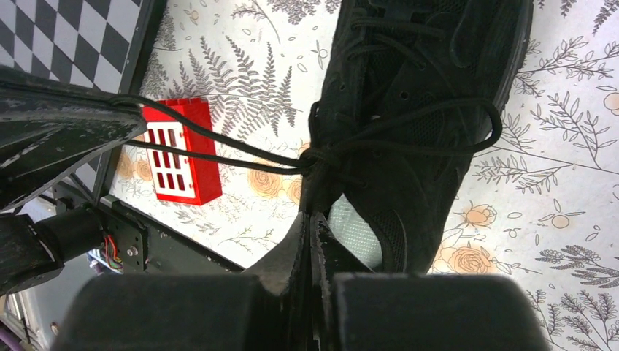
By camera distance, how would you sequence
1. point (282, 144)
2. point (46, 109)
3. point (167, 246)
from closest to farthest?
1. point (46, 109)
2. point (282, 144)
3. point (167, 246)

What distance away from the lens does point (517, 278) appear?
22.6 centimetres

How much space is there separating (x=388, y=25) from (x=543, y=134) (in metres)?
0.13

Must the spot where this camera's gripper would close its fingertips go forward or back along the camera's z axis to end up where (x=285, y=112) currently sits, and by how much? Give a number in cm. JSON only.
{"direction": "forward", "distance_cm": 12.1}

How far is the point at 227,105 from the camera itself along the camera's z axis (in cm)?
29.5

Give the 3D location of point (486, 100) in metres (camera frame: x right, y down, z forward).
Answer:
(0.081, -0.037, 0.147)

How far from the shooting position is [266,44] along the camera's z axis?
259 millimetres

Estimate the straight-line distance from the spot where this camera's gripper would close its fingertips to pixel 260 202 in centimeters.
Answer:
17.0

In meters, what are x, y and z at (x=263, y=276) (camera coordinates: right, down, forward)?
(-0.012, 0.023, 0.074)

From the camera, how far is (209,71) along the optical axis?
0.962 feet

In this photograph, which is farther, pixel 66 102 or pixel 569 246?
pixel 569 246

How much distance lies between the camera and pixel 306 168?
0.15m

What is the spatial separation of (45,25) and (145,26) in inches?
6.38

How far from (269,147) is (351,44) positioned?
0.15m

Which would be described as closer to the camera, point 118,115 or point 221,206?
point 118,115

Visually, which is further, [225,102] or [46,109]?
[225,102]

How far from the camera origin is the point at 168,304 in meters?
0.03

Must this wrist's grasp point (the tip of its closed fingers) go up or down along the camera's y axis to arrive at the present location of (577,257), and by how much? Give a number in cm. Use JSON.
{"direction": "down", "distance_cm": 3.3}

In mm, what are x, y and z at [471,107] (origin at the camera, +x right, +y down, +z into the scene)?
(74, -34, 146)

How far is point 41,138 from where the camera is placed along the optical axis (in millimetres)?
146

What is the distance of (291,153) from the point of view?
0.28 metres

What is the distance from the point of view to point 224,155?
12.38 inches

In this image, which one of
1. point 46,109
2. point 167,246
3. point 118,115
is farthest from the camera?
point 167,246

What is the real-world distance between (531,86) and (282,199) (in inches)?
8.24

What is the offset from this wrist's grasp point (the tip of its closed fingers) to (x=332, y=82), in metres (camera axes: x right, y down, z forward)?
(0.011, -0.068, 0.013)

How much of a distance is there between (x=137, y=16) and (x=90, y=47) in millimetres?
84

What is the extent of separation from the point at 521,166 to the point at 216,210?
28.2cm
